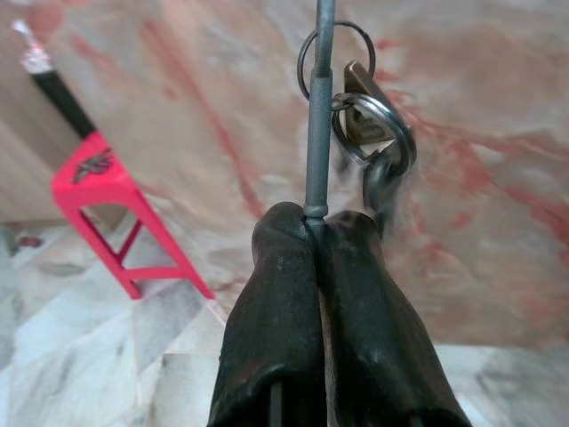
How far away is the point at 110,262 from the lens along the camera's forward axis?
1.017 metres

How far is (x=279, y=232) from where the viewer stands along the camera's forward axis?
84 millimetres

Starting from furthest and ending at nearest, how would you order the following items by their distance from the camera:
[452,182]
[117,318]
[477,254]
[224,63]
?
[117,318] > [477,254] > [452,182] > [224,63]

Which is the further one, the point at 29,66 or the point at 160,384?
the point at 29,66

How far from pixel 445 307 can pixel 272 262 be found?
0.487 meters

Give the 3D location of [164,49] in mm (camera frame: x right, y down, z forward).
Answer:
(-103, -136, 306)

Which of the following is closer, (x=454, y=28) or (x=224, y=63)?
(x=454, y=28)

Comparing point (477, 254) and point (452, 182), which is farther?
point (477, 254)

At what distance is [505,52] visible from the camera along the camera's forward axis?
0.258m

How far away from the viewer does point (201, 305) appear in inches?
41.21

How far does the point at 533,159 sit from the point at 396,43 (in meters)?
0.163

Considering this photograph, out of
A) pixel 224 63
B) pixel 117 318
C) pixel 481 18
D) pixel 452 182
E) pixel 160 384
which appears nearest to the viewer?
pixel 481 18

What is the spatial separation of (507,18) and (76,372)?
121.9 cm

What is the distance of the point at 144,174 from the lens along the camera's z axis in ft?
1.387

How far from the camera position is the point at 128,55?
31.7 centimetres

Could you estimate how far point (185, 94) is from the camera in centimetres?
33.4

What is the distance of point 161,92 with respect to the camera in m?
0.338

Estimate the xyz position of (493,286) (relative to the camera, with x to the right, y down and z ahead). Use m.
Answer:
(0.256, 0.096, 0.441)

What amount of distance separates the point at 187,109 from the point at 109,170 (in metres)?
0.584

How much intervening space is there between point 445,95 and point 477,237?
0.584 ft

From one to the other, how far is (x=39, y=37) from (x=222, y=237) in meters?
0.278

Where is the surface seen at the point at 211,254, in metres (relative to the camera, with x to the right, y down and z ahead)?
(-0.105, 0.063, 0.507)

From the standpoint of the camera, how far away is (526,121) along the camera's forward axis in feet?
0.951
